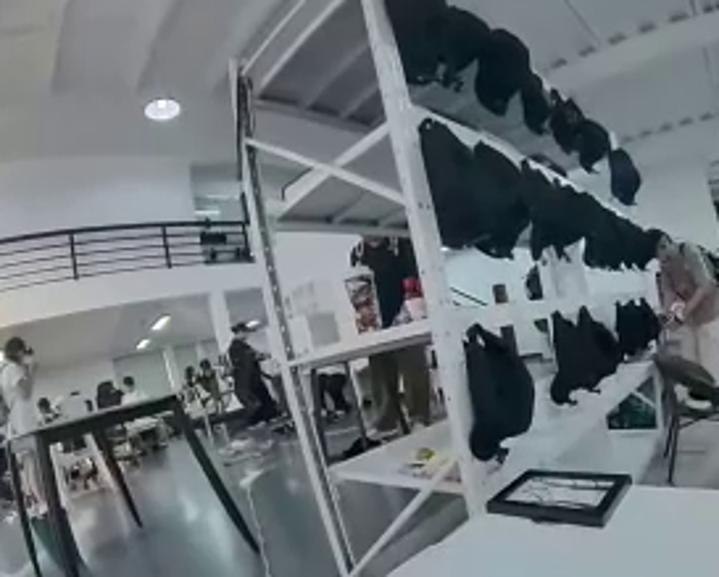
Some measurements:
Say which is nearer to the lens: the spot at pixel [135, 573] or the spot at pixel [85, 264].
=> The spot at pixel [135, 573]
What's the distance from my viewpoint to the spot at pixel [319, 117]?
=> About 1.47 m
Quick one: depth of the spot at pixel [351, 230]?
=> About 1.41 m
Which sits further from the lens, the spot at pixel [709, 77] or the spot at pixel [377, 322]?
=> The spot at pixel [709, 77]
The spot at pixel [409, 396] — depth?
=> About 2.74 m
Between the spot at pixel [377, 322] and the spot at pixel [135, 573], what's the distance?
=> About 1.55 m
